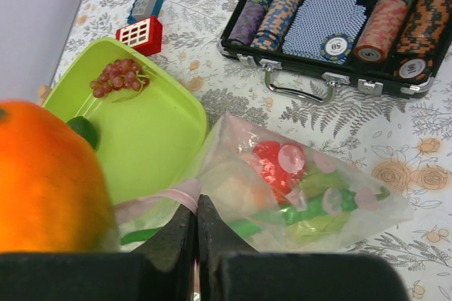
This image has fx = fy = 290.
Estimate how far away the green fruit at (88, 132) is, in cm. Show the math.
Real size ~ 6.3 cm
Edges: (73, 118), (98, 141)
Size in pixels = sqrt((98 - 73)**2 + (141 - 118)**2) = 34 px
Depth = focal length * real size / size in pixels = 290 * 6.3 / 34 = 53.7 cm
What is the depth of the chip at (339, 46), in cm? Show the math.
Real size ~ 3.9 cm
Edges: (321, 46), (352, 46)
Size in pixels = 352 - 321 = 31 px
Depth = focal length * real size / size in pixels = 290 * 3.9 / 31 = 36.5 cm
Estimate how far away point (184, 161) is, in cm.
48.9
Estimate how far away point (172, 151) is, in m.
0.506
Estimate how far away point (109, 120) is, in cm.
59.5
